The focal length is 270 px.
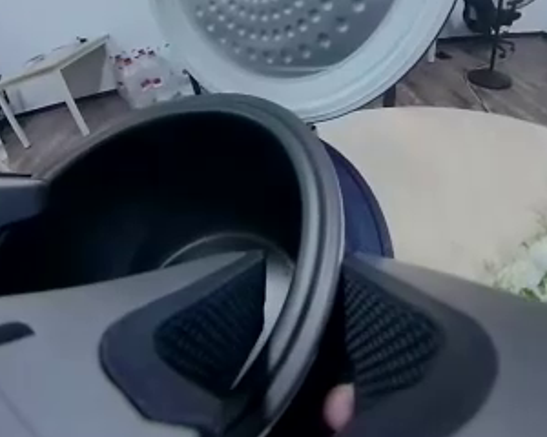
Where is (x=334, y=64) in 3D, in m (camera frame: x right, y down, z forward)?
(0.038, -0.095, 0.151)

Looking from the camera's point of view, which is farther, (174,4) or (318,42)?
(174,4)

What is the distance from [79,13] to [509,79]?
174.56 inches

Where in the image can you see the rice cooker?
(365, 192)

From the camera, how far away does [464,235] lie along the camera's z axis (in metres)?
0.327

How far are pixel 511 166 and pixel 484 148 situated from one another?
0.207 feet

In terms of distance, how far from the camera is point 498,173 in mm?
368

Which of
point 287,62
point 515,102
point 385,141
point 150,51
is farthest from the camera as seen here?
point 150,51

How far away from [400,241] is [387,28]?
11.43 inches

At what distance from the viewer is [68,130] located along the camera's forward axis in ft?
8.189

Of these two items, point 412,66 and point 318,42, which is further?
point 318,42

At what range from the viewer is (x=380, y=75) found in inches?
5.06

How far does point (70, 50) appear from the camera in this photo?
2.143 meters

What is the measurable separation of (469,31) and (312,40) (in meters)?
3.590

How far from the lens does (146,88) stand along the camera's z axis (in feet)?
8.138

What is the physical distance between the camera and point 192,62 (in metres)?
0.217

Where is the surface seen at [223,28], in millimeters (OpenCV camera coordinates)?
(-44, -147, 181)

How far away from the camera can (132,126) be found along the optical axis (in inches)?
6.76
